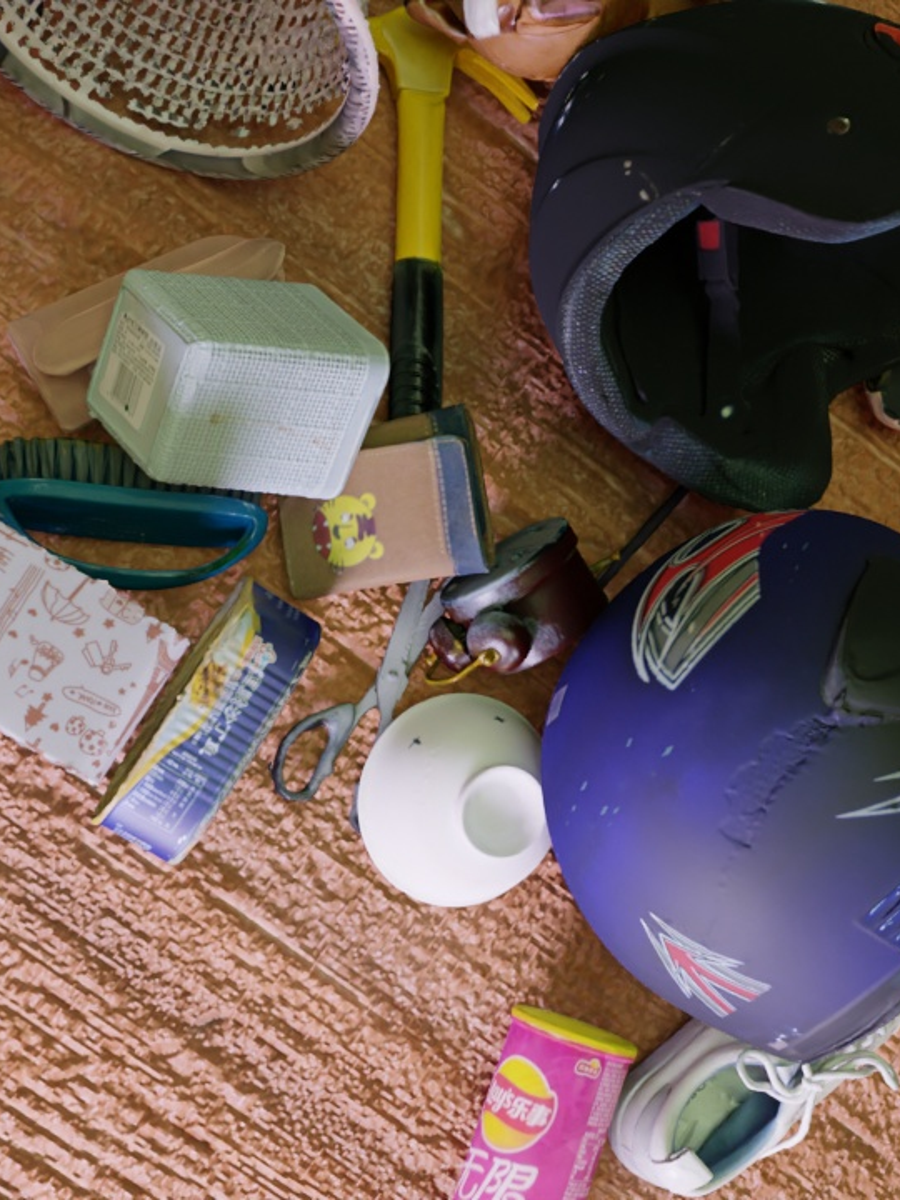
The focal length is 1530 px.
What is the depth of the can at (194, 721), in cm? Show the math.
Opposite edges: (285, 600), (136, 846)
True size parallel to the image plane ≈ 14.9 cm
Size in pixels = √((285 − 136)² + (846 − 600)²) = 288 px
Depth = focal length × true size / size in pixels = 1530 × 14.9 / 288 = 79.2 cm
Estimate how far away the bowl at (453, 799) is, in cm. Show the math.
Opposite edges: (452, 692), (452, 907)
True size parallel to the image plane ≈ 11.5 cm
Size in pixels = 907 − 692 = 215 px
Depth = focal length × true size / size in pixels = 1530 × 11.5 / 215 = 81.8 cm
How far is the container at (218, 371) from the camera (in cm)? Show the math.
Opposite edges: (90, 383), (387, 383)
True size parallel to the image plane ≈ 14.7 cm
Size in pixels = 387 − 90 = 297 px
Depth = focal length × true size / size in pixels = 1530 × 14.7 / 297 = 75.7 cm
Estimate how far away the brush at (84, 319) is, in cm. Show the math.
Opposite edges: (29, 377), (284, 249)
True size parallel to the image plane ≈ 14.9 cm
Size in pixels = √((284 − 29)² + (377 − 249)²) = 285 px
Depth = focal length × true size / size in pixels = 1530 × 14.9 / 285 = 80.0 cm
